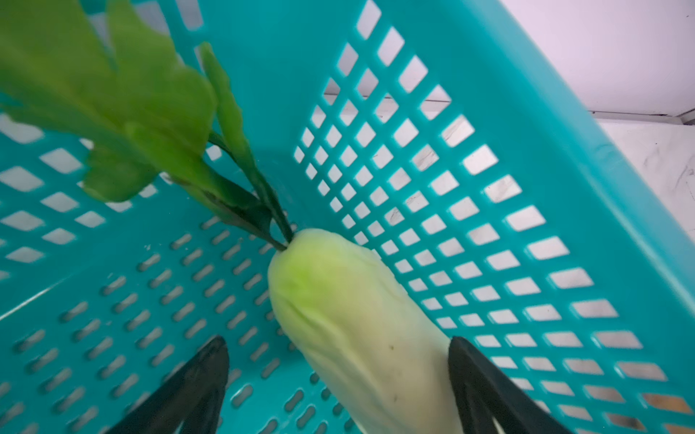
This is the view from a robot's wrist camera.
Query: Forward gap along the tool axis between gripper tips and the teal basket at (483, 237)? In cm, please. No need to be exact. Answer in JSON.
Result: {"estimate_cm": 1}
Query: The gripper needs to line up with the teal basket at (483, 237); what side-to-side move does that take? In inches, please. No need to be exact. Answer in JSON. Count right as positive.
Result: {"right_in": 2}
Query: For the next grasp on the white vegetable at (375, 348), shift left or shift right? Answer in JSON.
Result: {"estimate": "right"}
